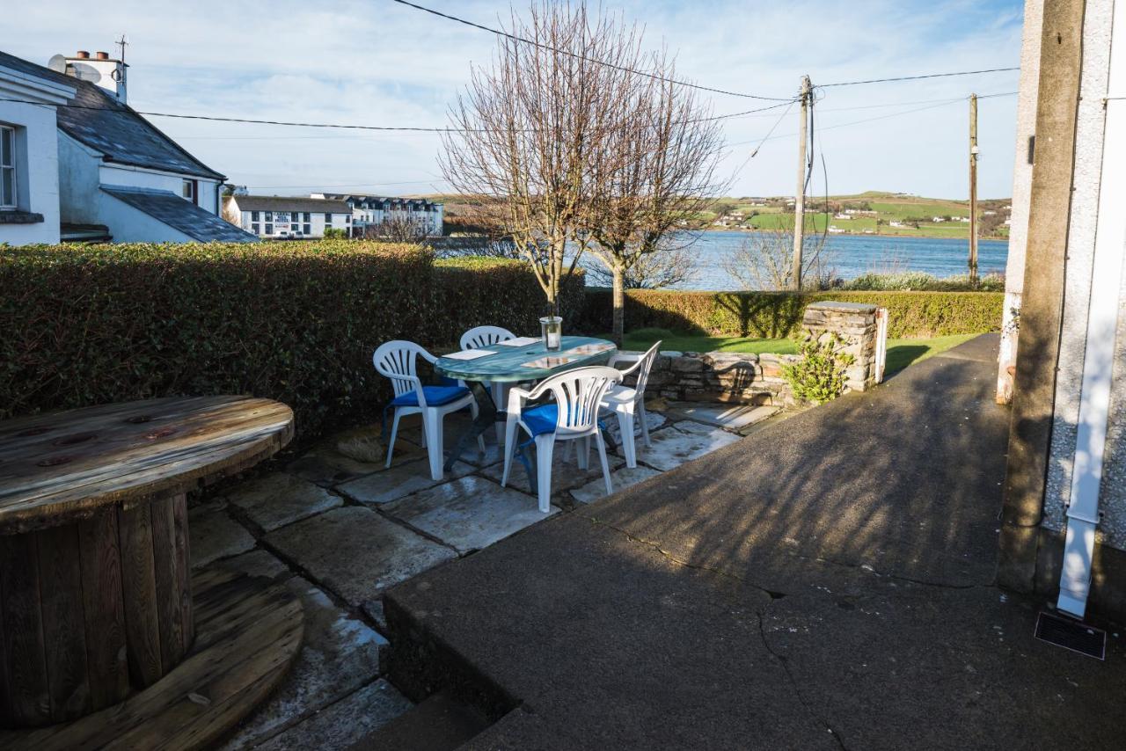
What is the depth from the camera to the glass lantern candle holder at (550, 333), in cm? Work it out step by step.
Edges: (550, 316), (550, 350)
True span across the line of sight: about 29.8 cm
Apparent span = 350 - 316 = 34 px
Focal length: about 670 px
Depth = focal length * true span / apparent span = 670 * 29.8 / 34 = 587.2 cm
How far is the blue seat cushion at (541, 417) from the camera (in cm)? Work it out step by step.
Edges: (520, 419), (557, 419)
True span across the line of sight: about 25.7 cm
Apparent span = 557 - 520 = 37 px
Depth = focal length * true span / apparent span = 670 * 25.7 / 37 = 465.4 cm
